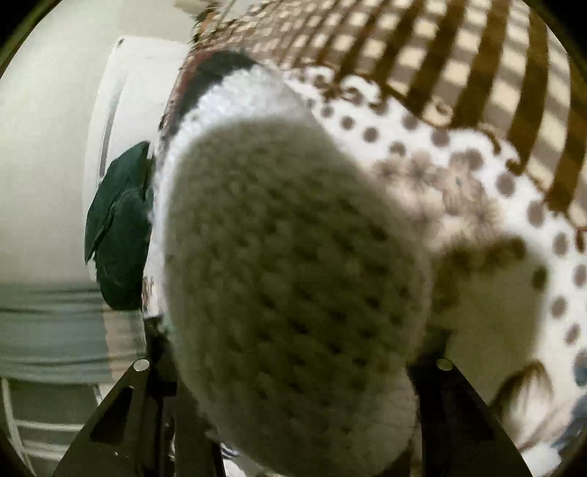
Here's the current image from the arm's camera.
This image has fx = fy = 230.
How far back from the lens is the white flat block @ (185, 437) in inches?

not in view

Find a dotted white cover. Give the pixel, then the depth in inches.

(477, 206), 3.0 inches

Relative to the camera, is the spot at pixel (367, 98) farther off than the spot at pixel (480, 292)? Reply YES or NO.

YES

